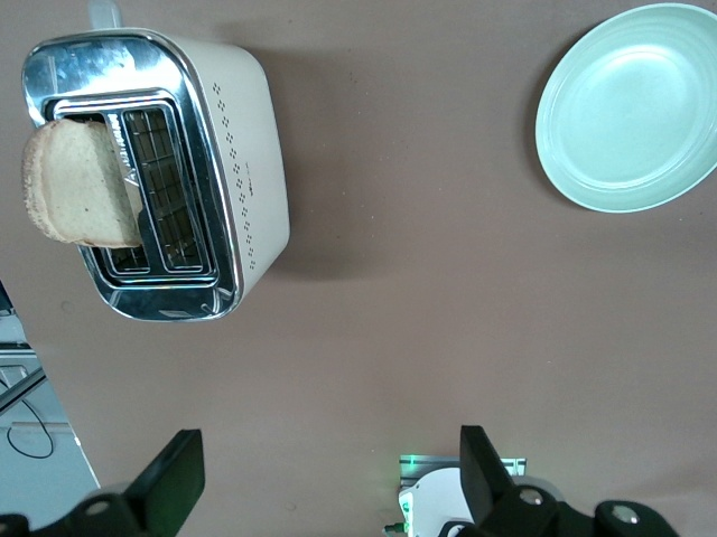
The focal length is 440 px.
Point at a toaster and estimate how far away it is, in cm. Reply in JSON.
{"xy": [185, 109], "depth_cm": 33.3}
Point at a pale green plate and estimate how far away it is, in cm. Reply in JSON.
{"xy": [625, 123], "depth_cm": 45.8}
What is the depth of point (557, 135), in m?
0.466
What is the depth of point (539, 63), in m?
0.449
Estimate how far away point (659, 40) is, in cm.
42.4
